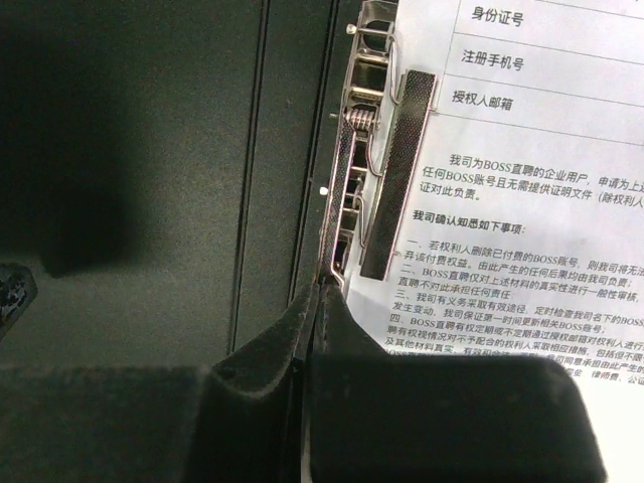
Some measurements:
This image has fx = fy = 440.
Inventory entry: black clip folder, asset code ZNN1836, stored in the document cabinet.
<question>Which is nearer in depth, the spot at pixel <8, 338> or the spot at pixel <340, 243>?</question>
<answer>the spot at pixel <340, 243></answer>
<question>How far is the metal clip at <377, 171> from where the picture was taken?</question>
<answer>5 in</answer>
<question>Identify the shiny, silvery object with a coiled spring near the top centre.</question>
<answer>It is a metal clip that holds paper in a folder.</answer>
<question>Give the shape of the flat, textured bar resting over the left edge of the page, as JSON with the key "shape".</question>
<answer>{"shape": "long, narrow rectangle"}</answer>
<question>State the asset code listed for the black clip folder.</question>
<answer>The asset code listed for the black clip folder is ZNN1836.</answer>
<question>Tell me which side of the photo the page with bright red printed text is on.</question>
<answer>The page is on the right side, but its printed text is black, not red.</answer>
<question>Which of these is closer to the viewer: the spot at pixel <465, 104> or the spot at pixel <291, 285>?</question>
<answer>the spot at pixel <465, 104></answer>
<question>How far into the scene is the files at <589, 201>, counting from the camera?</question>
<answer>6 in</answer>
